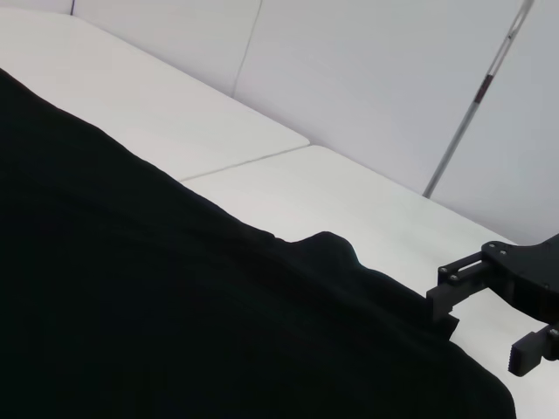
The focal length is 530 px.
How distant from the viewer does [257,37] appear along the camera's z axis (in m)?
0.843

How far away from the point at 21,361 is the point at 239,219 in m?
0.264

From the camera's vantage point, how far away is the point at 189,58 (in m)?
0.909

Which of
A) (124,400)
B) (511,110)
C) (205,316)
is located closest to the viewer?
(124,400)

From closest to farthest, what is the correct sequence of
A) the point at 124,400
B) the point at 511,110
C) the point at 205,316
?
the point at 124,400 < the point at 205,316 < the point at 511,110

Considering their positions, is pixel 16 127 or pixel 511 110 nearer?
pixel 16 127

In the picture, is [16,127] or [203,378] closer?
[203,378]

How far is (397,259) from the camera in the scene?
22.40 inches

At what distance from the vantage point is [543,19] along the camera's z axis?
0.660 metres

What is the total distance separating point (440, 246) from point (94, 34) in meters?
0.674

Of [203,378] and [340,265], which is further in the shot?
[340,265]

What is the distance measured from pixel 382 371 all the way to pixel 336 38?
544mm

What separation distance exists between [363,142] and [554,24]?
0.285 m

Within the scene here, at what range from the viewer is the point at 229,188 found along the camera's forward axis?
57.9 cm

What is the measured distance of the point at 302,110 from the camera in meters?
0.840

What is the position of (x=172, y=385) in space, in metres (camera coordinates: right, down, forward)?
(-0.059, 0.102, 0.313)

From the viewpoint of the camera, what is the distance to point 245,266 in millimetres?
443

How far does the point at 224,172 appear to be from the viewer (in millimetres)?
616

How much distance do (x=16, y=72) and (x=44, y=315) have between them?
43.3cm

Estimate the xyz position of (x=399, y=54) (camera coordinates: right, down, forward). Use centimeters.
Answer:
(17.6, -22.1, 75.0)

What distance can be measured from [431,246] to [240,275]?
0.292 meters

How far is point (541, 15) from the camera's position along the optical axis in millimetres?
659

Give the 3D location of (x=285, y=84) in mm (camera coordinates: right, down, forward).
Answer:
(18, -202, 843)
